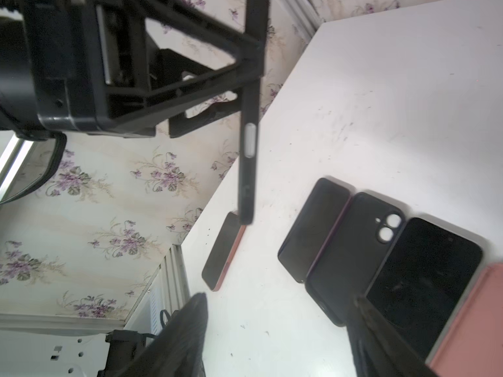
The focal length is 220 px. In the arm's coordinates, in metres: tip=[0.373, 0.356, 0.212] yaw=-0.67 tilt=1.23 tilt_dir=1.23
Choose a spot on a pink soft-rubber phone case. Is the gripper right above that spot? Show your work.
Pink soft-rubber phone case: at (500, 340)
Going straight down, the gripper lands at: (410, 329)
Gap right in the image ≈ 0.064 m
Gap up in the image ≈ -0.011 m
Image right, in the arm's axes = (cos(yaw), sin(yaw)) = (cos(-0.67), sin(-0.67)) = (0.784, -0.621)
Image up, in the arm's axes = (-sin(yaw), cos(yaw)) = (0.621, 0.784)
Move = gap right · image right + gap up · image up = 0.064 · (0.784, -0.621) + (-0.011) · (0.621, 0.784) = (0.043, -0.048) m
Goal = tip + move = (0.373, 0.356) + (0.043, -0.048) = (0.416, 0.308) m
Distance to move = √(0.043² + (-0.048)²) = 0.064 m
Lined up (within 0.02 m)? 0.064 ≥ 0.02, so no
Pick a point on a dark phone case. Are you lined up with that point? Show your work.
Dark phone case: at (345, 268)
Going straight down, the gripper lands at: (410, 329)
Gap right in the image ≈ -0.053 m
Gap up in the image ≈ 0.064 m
Image right, in the arm's axes = (cos(yaw), sin(yaw)) = (cos(-0.67), sin(-0.67)) = (0.784, -0.621)
Image up, in the arm's axes = (-sin(yaw), cos(yaw)) = (0.621, 0.784)
Move = gap right · image right + gap up · image up = -0.053 · (0.784, -0.621) + 0.064 · (0.621, 0.784) = (-0.002, 0.083) m
Goal = tip + move = (0.373, 0.356) + (-0.002, 0.083) = (0.371, 0.439) m
Distance to move = √((-0.002)² + 0.083²) = 0.083 m
Lined up (within 0.02 m)? 0.083 ≥ 0.02, so no
